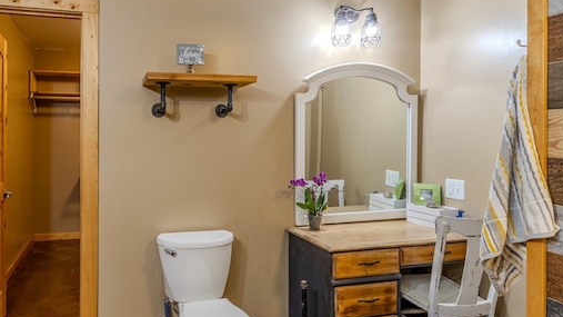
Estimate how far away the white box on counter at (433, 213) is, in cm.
269.1
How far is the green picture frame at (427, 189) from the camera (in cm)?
279.7
